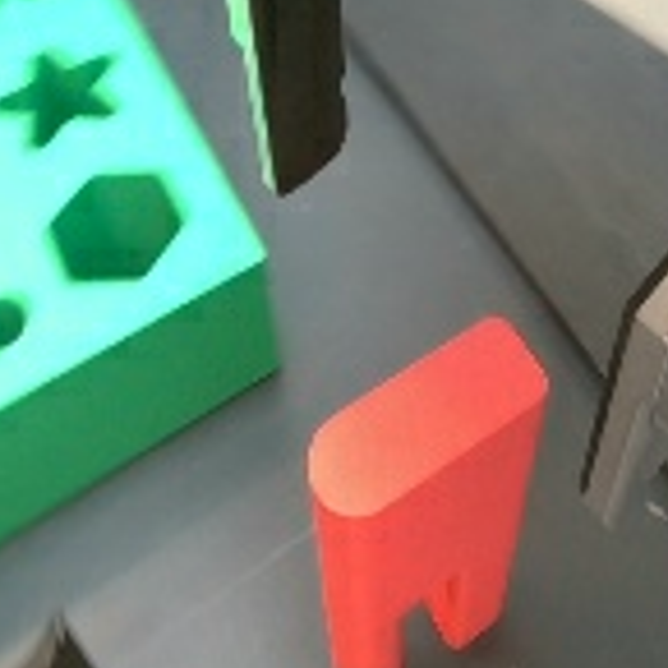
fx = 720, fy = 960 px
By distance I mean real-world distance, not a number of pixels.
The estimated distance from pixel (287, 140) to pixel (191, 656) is 0.16 meters.
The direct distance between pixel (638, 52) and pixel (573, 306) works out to 0.08 meters.
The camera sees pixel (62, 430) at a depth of 0.27 meters.
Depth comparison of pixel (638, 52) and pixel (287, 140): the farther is pixel (638, 52).
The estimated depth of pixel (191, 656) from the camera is 0.25 meters.
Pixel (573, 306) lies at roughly 0.31 meters from the camera.
